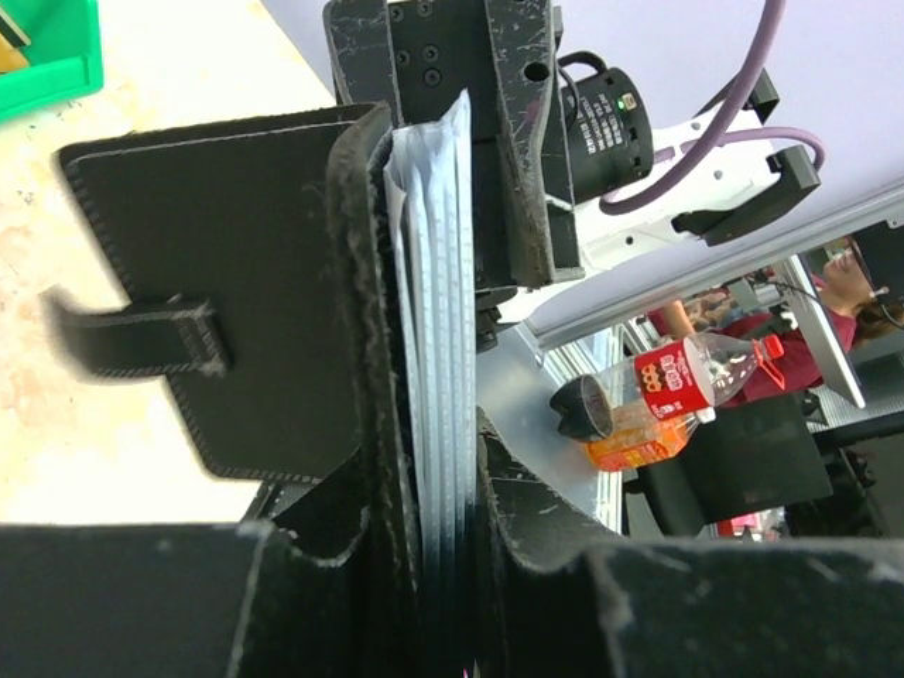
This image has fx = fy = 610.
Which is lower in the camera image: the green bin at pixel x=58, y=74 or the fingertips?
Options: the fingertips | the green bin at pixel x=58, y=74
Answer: the fingertips
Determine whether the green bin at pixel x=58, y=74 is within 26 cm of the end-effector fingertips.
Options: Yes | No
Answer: No
